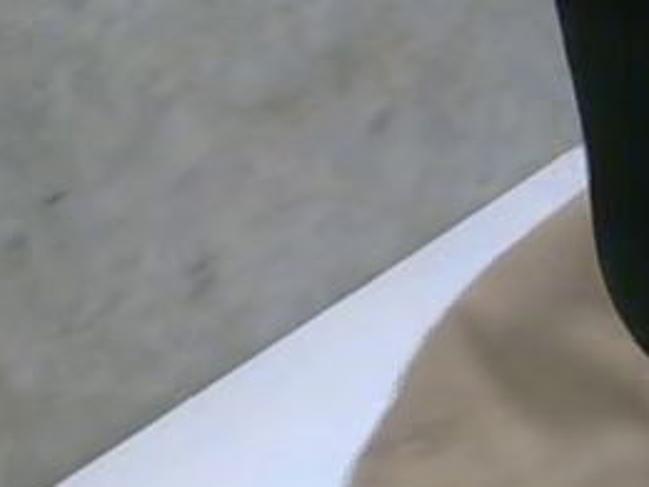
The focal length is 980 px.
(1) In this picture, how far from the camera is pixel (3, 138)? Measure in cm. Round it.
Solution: About 62 centimetres.
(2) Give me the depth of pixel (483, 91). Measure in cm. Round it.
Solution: About 87 centimetres.
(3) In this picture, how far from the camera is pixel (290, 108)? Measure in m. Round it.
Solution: About 0.75 metres.
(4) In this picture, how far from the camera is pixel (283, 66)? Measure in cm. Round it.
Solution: About 75 centimetres.
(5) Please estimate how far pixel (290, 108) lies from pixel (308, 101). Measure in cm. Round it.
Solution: About 2 centimetres.
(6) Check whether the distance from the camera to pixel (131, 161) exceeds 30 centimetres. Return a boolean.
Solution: True
